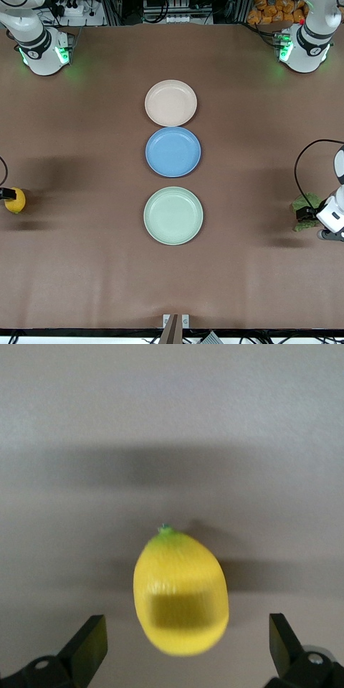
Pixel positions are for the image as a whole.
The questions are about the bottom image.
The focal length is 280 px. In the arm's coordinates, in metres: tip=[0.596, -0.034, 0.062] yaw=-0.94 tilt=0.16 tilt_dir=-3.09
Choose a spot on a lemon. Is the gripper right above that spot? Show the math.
Lemon: at (181, 593)
Where the gripper would land: (188, 617)
Error right in the image ≈ -0.004 m
Error up in the image ≈ 0.014 m
Image right, in the arm's axes = (cos(yaw), sin(yaw)) = (cos(-0.94), sin(-0.94)) = (0.590, -0.808)
Image up, in the arm's axes = (-sin(yaw), cos(yaw)) = (0.808, 0.590)
Move = error right × image right + error up × image up = -0.004 × (0.590, -0.808) + 0.014 × (0.808, 0.590) = (0.009, 0.011) m
Goal = tip + move = (0.596, -0.034) + (0.009, 0.011) = (0.605, -0.023) m
Distance to move = √(0.009² + 0.011²) = 0.014 m
Lined up (within 0.02 m)? 0.014 < 0.02, so yes
